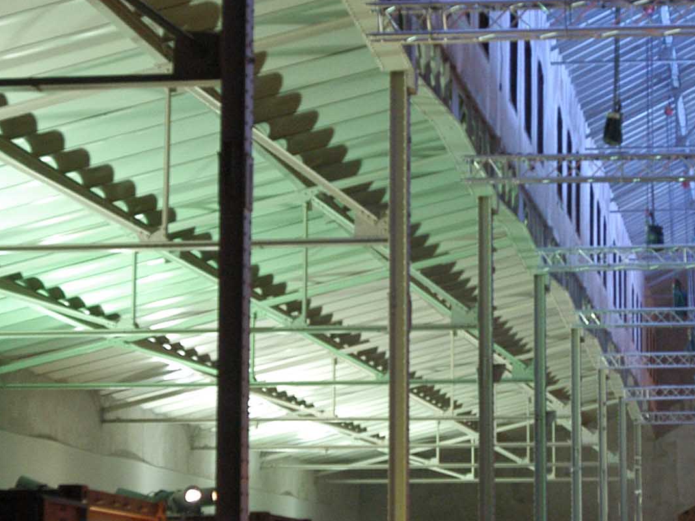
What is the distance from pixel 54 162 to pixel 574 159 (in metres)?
5.78

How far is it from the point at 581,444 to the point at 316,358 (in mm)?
11472

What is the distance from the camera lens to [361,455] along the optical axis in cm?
5017

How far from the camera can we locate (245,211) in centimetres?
1183

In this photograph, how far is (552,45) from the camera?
98.5 ft

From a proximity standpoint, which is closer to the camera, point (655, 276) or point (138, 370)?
point (138, 370)

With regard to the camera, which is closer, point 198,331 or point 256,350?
point 198,331

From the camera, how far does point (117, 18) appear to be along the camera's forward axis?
49.6ft

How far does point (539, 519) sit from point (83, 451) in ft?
38.7

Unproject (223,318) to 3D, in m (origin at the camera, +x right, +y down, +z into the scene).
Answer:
(-0.77, 0.36, 11.75)

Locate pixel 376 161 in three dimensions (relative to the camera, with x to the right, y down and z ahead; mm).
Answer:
(365, -1229, 23200)

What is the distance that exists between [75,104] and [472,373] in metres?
22.3

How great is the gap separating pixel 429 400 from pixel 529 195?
17405 millimetres

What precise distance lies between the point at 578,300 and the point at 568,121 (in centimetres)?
319

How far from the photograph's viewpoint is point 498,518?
52.4 metres

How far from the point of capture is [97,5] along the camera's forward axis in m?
15.5

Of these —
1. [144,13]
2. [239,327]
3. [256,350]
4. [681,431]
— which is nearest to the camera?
[239,327]

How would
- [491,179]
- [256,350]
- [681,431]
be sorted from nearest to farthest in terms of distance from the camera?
[491,179]
[256,350]
[681,431]

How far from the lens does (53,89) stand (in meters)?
12.6

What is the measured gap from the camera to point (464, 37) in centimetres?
1646

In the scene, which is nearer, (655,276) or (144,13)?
(144,13)

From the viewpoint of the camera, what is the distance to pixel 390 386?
631 inches

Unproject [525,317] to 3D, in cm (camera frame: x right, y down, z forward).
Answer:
(347, 110, 3611)
